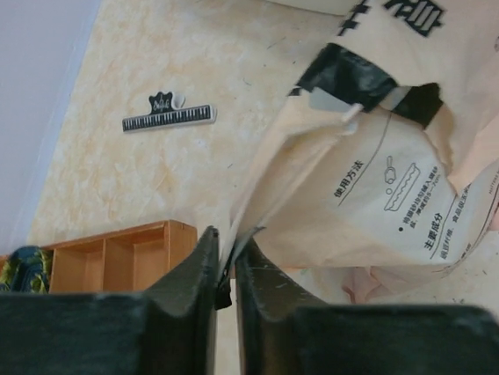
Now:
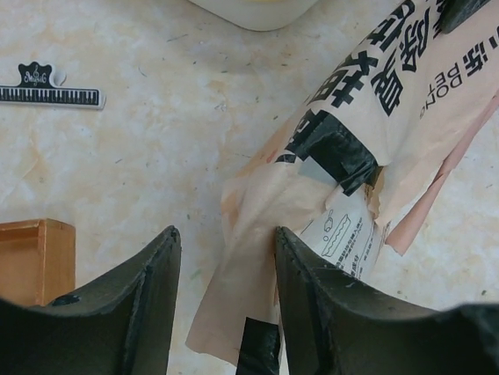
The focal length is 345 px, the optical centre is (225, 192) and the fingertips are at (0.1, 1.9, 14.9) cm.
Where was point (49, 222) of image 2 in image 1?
[172, 223]
